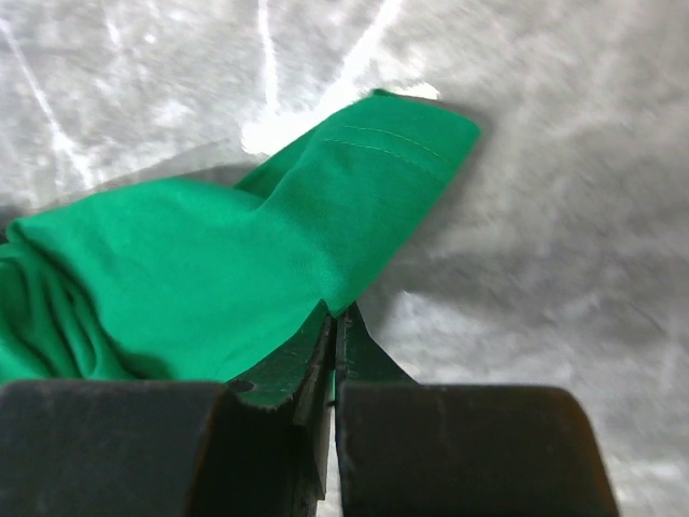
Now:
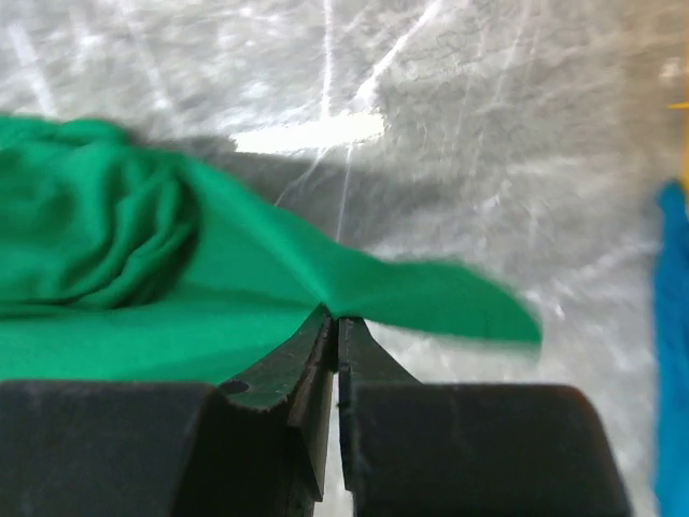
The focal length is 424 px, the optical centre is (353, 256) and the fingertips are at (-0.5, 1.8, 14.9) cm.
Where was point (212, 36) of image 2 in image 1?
[100, 31]
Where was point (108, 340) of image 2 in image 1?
out of view
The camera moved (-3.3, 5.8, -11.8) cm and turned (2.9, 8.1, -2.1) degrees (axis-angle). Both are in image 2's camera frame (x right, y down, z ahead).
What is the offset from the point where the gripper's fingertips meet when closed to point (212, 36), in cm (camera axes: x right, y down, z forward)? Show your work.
Match in image 1: (100, 31)
Lens distortion: small
With the camera's turn undone = (100, 31) rotated by (-2.9, -8.1, 2.1) degrees = (28, 26)
Disparity in x = 28 - 212 = -184 px
Pixels from centre = 28 - 353 = -325 px
Depth = (focal length · move right - pixels from centre · move ahead) / disparity = (424 · (-3.3) - (-325) · (-11.8)) / (-184) = (-1399.2 - 3835) / (-184) = -5234.2 / (-184) = 28.4 cm
Right of the camera ≈ -9.6 cm
Down from the camera ≈ -14.9 cm
From the fingertips = (right, down, depth) - fingertips = (-9.6, -14.9, 28.4) - (-0.5, 1.8, 14.9) = (-9.1, -16.7, 13.5) cm
Between the fingers? no
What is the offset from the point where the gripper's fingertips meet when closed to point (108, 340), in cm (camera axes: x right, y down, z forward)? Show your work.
Match in image 1: out of view, so can't triangulate
Estimated depth ≈ 22.3 cm
Right of the camera = (x - centre x) · depth / focal length = (108 - 353) · 22.3 / 424 = -12.9 cm
Down from the camera = (y - centre y) · depth / focal length = (340 - 256) · 22.3 / 424 = 4.4 cm
From the fingertips = (right, down, depth) - fingertips = (-12.9, 4.4, 22.3) - (-0.5, 1.8, 14.9) = (-12.4, 2.6, 7.4) cm
Between the fingers? no
